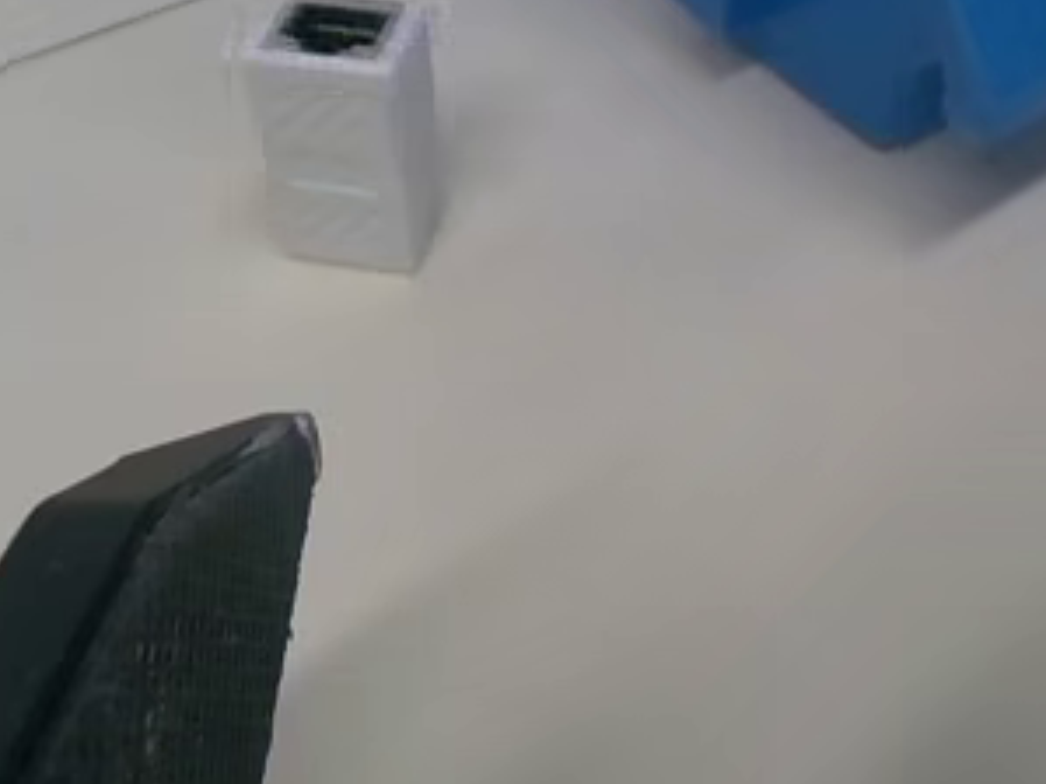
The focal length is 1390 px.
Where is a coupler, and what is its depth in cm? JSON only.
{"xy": [341, 131], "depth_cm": 17.7}
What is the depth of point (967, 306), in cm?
19.7
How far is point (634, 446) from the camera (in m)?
0.175
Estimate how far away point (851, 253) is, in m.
0.203
